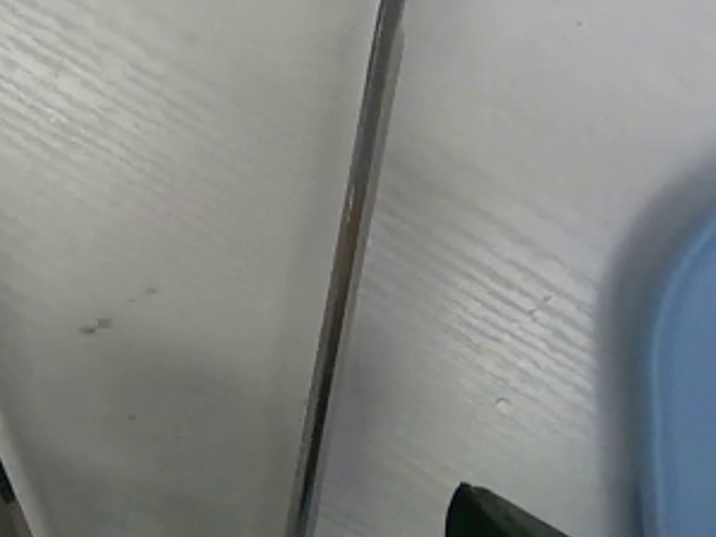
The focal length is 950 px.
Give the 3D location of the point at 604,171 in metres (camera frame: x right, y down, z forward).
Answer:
(0.043, -0.017, 0.180)

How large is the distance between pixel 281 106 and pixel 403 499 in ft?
0.254

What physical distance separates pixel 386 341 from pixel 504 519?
5.6 cm

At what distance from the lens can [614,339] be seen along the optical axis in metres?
0.183

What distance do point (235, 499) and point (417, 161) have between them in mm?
72

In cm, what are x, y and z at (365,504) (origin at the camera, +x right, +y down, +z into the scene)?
(0.1, 4.6, 18.2)

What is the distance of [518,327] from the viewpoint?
0.181m

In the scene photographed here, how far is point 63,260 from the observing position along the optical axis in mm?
172

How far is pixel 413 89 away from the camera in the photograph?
17.5 centimetres

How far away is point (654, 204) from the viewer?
181 millimetres

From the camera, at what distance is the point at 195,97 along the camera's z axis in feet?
0.562

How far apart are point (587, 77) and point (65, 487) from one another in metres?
0.122

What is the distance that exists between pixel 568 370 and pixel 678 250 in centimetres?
2.8

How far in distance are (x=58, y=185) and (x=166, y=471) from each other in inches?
2.27

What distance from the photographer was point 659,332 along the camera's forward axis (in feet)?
0.596

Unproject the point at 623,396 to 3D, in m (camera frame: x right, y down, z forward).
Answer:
(0.049, 0.024, 0.185)

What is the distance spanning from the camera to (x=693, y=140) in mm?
180

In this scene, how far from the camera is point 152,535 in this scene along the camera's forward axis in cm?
17.9
